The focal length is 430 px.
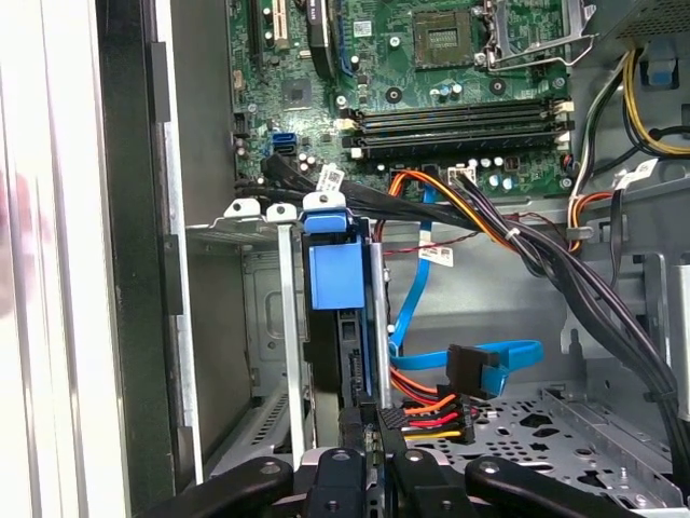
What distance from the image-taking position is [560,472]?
212 millimetres

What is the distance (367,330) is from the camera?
18.2cm

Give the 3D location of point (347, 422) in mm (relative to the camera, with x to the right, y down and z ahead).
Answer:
(2, 57, 152)

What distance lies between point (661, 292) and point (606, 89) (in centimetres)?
15.6

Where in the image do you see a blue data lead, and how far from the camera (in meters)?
[415, 302], 0.263 meters

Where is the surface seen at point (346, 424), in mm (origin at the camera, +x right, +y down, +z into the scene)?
(1, 57, 150)

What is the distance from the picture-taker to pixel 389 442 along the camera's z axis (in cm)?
13.2

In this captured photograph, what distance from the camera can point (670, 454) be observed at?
0.21 meters

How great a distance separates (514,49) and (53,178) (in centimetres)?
37.6

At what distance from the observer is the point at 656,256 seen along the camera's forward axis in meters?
0.23

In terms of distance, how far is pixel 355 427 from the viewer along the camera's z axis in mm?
147

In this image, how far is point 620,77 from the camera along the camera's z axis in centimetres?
29.3

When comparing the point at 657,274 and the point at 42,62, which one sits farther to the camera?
the point at 42,62

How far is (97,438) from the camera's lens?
349mm

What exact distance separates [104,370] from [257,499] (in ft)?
1.01

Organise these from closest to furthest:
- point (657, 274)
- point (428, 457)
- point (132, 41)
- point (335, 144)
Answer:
point (428, 457), point (132, 41), point (657, 274), point (335, 144)

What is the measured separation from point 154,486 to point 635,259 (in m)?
0.27

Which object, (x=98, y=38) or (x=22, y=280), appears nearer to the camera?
(x=98, y=38)
